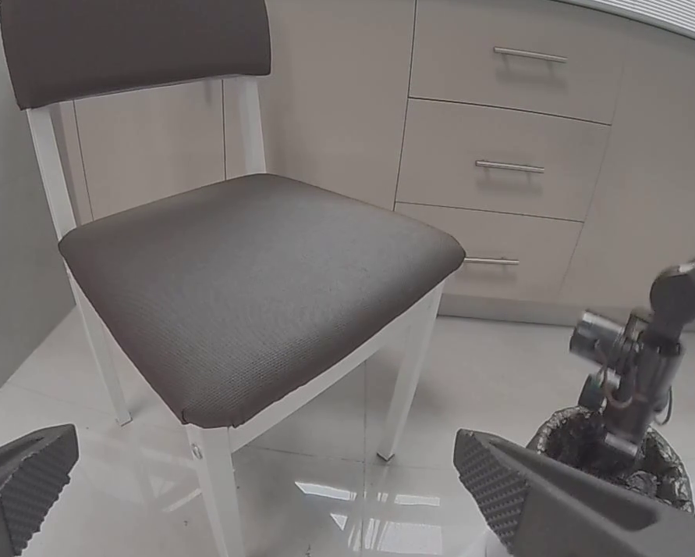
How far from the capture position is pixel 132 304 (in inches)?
12.62

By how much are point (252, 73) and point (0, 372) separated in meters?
0.81

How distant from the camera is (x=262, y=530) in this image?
58.0 centimetres

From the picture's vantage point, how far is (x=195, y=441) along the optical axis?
0.29 m

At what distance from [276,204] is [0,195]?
0.60m

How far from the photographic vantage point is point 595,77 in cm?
71.4

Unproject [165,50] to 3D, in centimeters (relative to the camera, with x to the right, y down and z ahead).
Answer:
(-22.7, -29.7, 43.8)

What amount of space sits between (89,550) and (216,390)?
505mm

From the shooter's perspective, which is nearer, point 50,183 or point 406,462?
point 50,183

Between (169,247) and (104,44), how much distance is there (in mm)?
263

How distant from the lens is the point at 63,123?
2.480 ft

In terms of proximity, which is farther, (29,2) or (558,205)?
(558,205)

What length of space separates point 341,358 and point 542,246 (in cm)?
76.5

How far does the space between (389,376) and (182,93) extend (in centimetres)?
76.2

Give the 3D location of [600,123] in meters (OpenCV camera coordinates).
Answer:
(0.543, -0.305, 0.765)

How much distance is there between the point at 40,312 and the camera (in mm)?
790

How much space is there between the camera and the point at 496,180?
0.85 metres

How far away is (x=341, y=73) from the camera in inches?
28.71

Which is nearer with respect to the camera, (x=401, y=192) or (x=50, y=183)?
(x=50, y=183)

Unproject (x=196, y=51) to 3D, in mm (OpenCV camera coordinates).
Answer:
(-197, -312, 474)

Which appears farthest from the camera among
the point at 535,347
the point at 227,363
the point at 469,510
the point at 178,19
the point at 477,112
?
the point at 535,347

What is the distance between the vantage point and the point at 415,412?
0.83 meters

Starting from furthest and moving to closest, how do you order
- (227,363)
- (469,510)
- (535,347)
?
(535,347) → (469,510) → (227,363)
